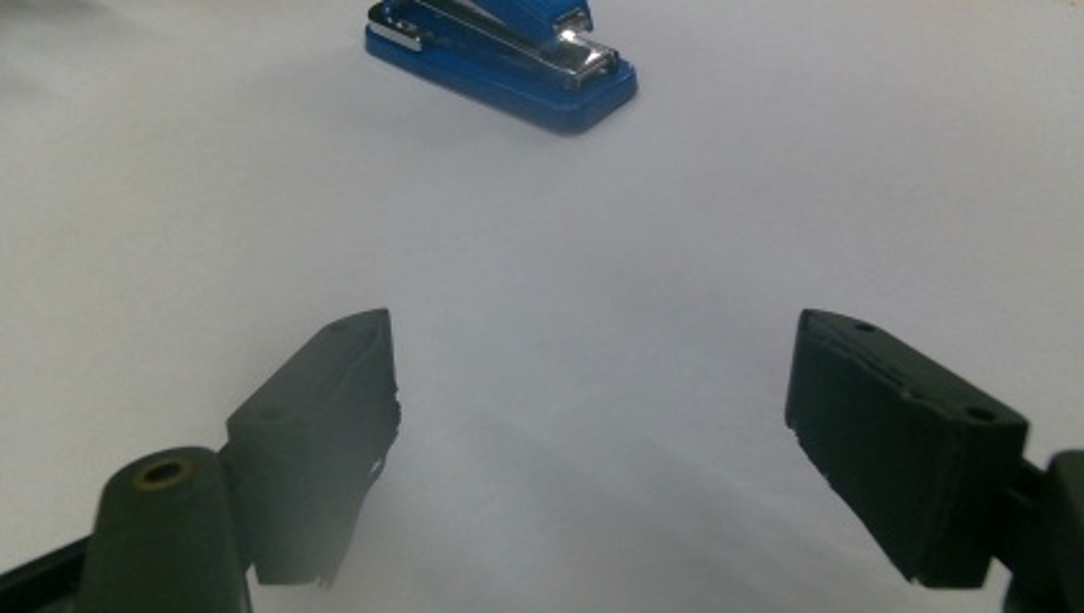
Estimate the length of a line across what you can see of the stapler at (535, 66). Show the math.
Real size ≈ 10.4 cm
Edges: (400, 66), (632, 66)
Apparent size = 632 − 400 = 232 px
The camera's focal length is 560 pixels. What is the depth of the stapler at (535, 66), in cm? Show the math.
Distance = focal length × real size ÷ apparent size = 560 × 10.4 ÷ 232 = 25.1 cm
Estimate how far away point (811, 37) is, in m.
0.260
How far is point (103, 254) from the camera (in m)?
0.186
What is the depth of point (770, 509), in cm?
12.4
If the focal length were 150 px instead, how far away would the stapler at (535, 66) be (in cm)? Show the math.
Distance = focal length × real size ÷ apparent size = 150 × 10.4 ÷ 232 = 6.7 cm
